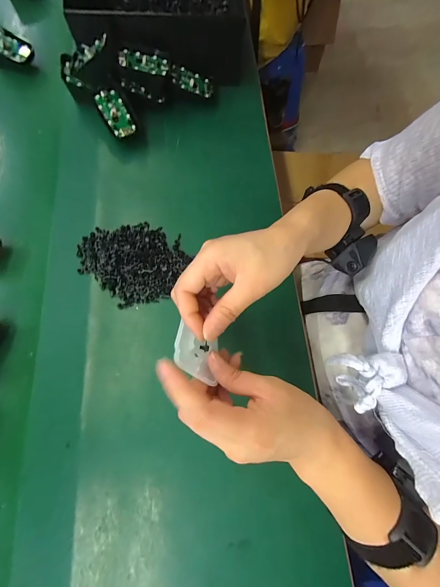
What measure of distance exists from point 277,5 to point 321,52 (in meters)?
0.706

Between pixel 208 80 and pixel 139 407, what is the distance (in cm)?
45.8

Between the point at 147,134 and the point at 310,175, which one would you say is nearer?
the point at 147,134

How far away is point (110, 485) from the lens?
24.8cm

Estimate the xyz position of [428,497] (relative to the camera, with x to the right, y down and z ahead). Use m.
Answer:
(0.143, 0.140, 0.169)

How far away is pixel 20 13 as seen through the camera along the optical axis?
1.628ft

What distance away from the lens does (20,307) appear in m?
0.308

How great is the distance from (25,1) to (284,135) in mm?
893

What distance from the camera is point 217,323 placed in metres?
0.210

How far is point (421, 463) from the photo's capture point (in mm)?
178

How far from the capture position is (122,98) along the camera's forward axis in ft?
1.202

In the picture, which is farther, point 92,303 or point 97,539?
point 92,303

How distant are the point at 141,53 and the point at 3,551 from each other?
563 mm

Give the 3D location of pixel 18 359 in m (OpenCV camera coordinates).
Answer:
(-0.215, 0.071, 0.287)

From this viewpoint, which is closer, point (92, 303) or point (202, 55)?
point (92, 303)

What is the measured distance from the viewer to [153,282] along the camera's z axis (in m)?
0.313

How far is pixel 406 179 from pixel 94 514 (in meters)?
0.432

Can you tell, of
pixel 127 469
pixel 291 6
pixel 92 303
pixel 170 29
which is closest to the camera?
pixel 127 469

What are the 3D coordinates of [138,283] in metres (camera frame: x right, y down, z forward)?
(-0.096, -0.011, 0.312)

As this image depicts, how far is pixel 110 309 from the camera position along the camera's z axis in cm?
30.6

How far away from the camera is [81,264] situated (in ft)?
1.037

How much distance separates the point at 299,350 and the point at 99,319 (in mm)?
248

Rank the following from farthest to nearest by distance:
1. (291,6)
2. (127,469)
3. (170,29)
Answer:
(291,6) > (170,29) > (127,469)
